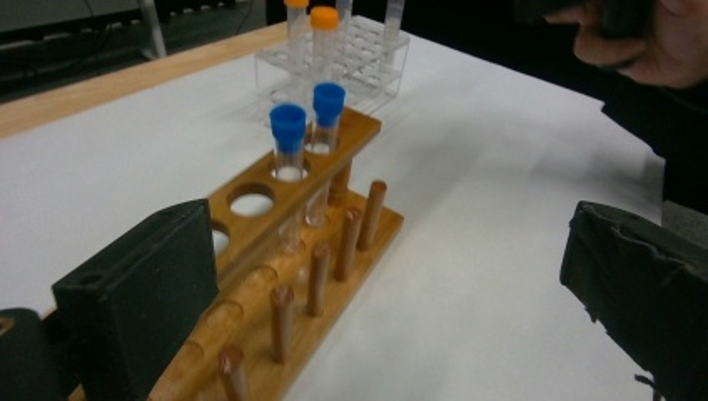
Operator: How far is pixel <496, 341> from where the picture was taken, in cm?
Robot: Pixel <496, 341> lies at roughly 22.7 centimeters from the camera.
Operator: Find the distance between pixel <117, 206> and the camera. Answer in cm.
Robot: The estimated depth of pixel <117, 206> from the camera is 27.0 centimeters.
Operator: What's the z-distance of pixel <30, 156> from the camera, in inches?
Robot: Measured from the camera, pixel <30, 156> is 11.7 inches away.
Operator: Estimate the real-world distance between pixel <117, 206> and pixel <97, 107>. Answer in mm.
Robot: Pixel <97, 107> lies at a distance from pixel <117, 206> of about 149 millimeters.
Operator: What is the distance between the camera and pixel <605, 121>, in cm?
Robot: The distance from the camera to pixel <605, 121> is 46.4 centimeters.
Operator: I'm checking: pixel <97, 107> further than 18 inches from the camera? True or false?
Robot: false
